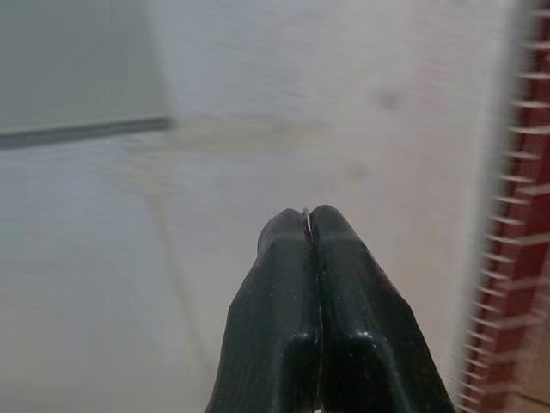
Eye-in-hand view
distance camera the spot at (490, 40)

25.4 cm

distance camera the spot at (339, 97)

26.3 cm

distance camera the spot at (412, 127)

27.6 cm

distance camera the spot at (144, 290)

31.8 cm

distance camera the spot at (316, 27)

24.2 cm

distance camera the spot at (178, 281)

31.7 cm

